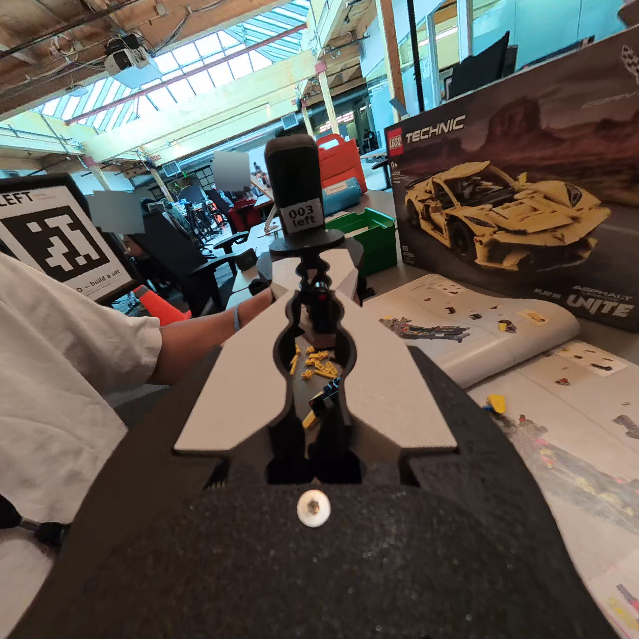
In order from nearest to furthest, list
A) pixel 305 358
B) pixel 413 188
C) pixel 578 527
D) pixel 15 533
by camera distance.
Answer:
pixel 578 527 < pixel 15 533 < pixel 305 358 < pixel 413 188

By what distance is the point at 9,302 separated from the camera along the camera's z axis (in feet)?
0.945

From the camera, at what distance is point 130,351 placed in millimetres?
382

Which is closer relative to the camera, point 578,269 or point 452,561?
point 452,561

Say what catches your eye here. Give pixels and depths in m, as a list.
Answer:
- lego box (520, 207): 0.332 m
- green bin (373, 239): 0.573 m

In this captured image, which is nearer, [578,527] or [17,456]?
[578,527]

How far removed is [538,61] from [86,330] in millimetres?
2564

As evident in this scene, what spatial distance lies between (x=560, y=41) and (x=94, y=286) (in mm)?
5413

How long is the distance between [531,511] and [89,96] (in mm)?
7249

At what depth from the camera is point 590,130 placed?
24.9 cm

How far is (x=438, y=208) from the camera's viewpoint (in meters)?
0.447

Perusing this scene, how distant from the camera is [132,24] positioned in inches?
146.74

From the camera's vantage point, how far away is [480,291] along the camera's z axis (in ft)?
1.428

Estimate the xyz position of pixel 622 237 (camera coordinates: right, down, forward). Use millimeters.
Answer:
(291, -78, 261)

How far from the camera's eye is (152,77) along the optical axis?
3867 millimetres

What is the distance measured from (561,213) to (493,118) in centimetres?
13.4

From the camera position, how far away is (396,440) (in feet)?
0.212

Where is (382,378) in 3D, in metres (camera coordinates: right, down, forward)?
(0.019, 0.018, 0.082)
